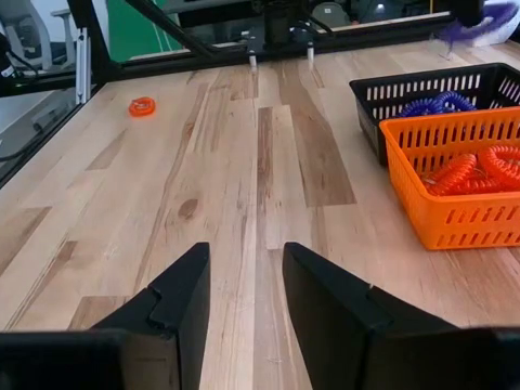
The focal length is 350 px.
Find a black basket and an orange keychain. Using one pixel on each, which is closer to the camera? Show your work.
Black basket: at (492, 85), depth ≈ 36.0 cm
Orange keychain: at (141, 108), depth ≈ 55.5 cm
Comparison: 36.0 < 55.5
Closer: black basket
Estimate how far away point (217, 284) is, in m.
0.258
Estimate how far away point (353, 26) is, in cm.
66.6
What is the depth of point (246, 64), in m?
0.668
